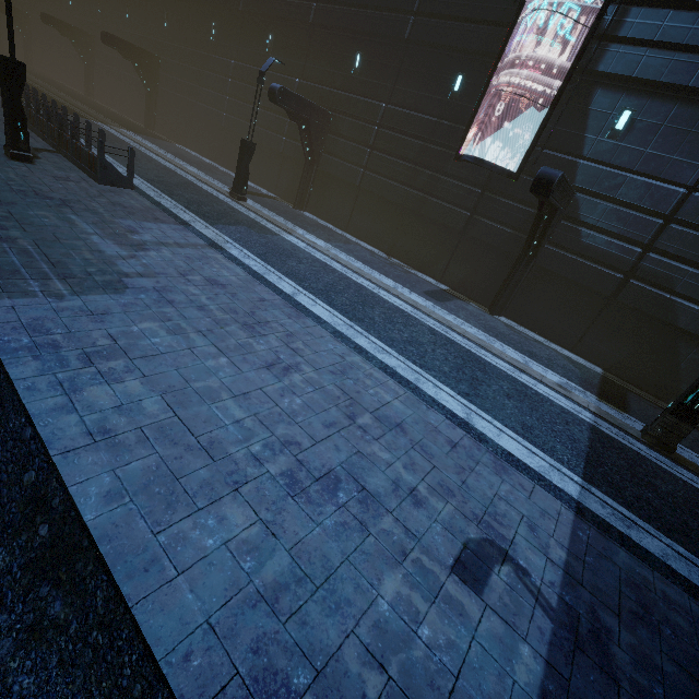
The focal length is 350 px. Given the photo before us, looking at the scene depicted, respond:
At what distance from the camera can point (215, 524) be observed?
3.28m

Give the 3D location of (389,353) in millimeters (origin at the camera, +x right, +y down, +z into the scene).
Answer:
(883, 85, 7742)

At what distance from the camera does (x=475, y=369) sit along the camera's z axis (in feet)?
28.3

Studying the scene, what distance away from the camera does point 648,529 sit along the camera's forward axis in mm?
5508

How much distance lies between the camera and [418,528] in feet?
13.2

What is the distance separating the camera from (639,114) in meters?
11.1

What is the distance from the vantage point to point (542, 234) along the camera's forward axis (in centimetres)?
1228

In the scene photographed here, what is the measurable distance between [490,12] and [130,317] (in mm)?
16373

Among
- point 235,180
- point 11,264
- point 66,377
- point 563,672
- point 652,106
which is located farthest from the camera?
point 235,180

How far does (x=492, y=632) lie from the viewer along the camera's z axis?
330cm

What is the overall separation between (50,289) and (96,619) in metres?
4.95

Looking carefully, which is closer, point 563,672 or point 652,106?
point 563,672

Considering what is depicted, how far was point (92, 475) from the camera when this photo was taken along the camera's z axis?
327 centimetres

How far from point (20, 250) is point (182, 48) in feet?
87.3

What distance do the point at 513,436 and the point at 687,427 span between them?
4792 mm

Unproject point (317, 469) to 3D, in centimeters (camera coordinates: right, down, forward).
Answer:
(-39, 146, 426)

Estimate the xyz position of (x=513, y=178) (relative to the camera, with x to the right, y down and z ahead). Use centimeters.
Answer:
(606, -630, 1288)

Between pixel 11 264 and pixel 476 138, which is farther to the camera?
pixel 476 138

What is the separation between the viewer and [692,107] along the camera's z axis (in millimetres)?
10367

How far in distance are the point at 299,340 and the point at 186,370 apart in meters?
2.37

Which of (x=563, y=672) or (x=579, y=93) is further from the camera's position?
(x=579, y=93)

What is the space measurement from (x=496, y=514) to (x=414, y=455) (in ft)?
4.18

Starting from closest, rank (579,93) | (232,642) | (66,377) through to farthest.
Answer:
(232,642)
(66,377)
(579,93)
